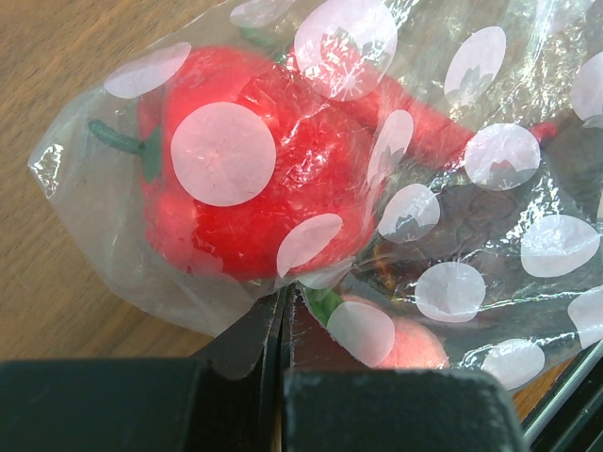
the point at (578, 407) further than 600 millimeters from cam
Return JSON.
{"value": false}
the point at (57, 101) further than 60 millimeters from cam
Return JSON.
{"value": true}
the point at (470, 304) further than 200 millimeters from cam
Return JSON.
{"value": false}
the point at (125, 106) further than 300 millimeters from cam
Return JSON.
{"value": false}
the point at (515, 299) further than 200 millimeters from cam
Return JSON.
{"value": false}
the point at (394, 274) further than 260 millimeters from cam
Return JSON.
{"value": false}
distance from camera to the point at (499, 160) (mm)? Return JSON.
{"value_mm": 135}
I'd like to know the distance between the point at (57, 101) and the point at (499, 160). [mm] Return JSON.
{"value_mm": 171}
